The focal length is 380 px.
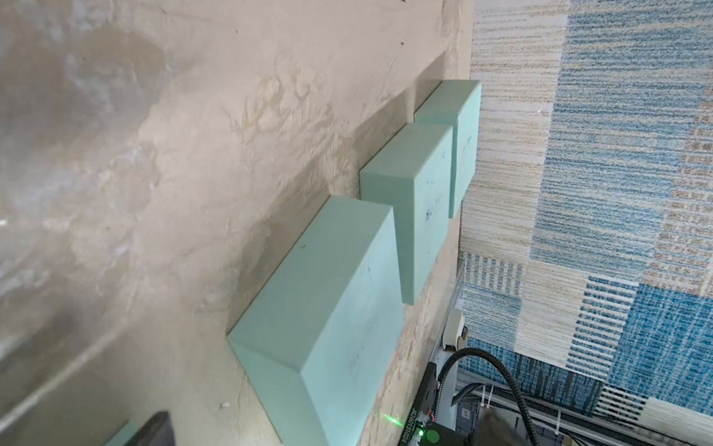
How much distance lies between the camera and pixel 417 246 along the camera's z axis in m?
0.245

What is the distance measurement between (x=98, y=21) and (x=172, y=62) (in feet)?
0.071

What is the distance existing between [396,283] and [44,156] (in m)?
0.174

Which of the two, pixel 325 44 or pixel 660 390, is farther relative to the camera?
pixel 660 390

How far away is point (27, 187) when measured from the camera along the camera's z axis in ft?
0.254

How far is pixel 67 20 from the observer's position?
0.259 ft

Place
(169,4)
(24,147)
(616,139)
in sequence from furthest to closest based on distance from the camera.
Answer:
1. (616,139)
2. (169,4)
3. (24,147)

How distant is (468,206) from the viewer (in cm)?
63.1

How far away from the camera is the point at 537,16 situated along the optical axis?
0.465 m

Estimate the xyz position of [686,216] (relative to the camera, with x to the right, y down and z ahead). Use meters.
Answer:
(0.403, -0.008, 0.505)

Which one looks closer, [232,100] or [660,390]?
[232,100]

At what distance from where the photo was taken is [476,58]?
51.5 centimetres

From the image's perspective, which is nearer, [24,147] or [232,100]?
[24,147]

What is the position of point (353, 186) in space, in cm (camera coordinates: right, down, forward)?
(-0.3, -2.1, 22.8)

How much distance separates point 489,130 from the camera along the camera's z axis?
55.7 centimetres

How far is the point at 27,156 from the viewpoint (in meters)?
0.076

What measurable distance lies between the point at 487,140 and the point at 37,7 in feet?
1.827

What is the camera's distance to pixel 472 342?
0.781 meters

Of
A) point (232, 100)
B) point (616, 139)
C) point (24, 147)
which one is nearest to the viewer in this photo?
point (24, 147)

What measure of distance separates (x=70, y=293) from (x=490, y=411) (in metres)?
0.107

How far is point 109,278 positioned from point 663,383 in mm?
794

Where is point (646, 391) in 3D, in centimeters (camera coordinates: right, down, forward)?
(46.1, 25.1, 66.3)

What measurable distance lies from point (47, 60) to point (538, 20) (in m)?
0.520
